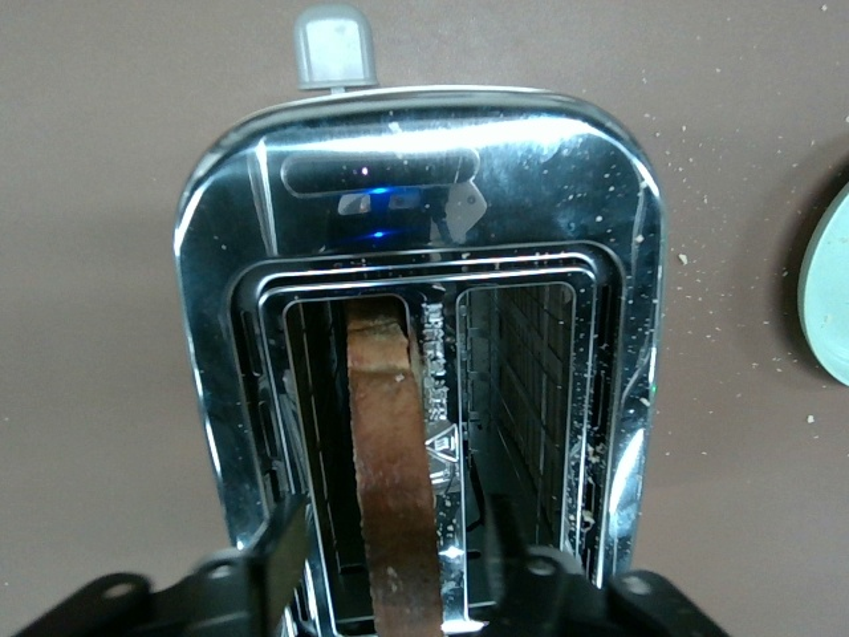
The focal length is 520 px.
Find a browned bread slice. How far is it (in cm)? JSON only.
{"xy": [394, 465], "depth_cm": 12.8}
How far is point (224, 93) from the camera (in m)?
0.289
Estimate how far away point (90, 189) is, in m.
0.300
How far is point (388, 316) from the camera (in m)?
0.162
